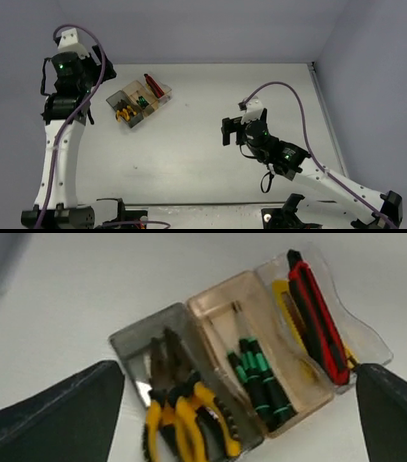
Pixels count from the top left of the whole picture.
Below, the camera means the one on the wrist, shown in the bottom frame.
Prompt: How far off are the gripper fingertips from the red-black utility knife near [316, 317]?
A) 103.1 centimetres B) 172.5 centimetres C) 61.6 centimetres D) 36.8 centimetres
Response: D

Prompt: Should the hand be moved left or right to match up with the grey bin near [134, 342]?
A) left B) right
Response: A

Prompt: The amber bin near [223, 301], left of the hand or right of it?
A) right B) left
Response: B

